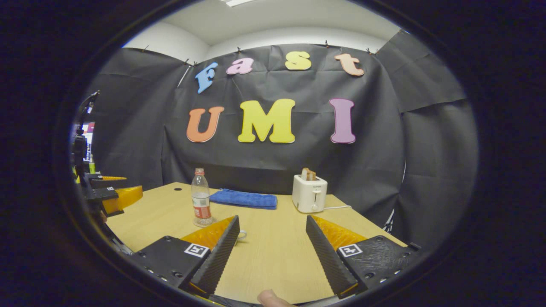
- What's the camera depth reading for the point at column 288, row 167? No need to be exact. Reply in plain English.
- The camera sees the point at column 288, row 167 at a depth of 80 cm.
- What's the camera depth reading for the point at column 378, row 147? No need to be exact. Reply in plain English.
- The camera sees the point at column 378, row 147 at a depth of 64 cm.
- What's the camera depth reading for the point at column 368, row 151? No need to be exact. Reply in plain English.
- The camera sees the point at column 368, row 151 at a depth of 66 cm.
- What's the camera depth reading for the point at column 187, row 66? No need to be exact. Reply in plain English.
- The camera sees the point at column 187, row 66 at a depth of 90 cm.
- What's the camera depth reading for the point at column 255, row 254? No need to be exact. Reply in plain English.
- The camera sees the point at column 255, row 254 at a depth of 28 cm.
- What's the camera depth reading for the point at column 279, row 178? No need to be exact. Reply in plain English.
- The camera sees the point at column 279, row 178 at a depth of 82 cm.
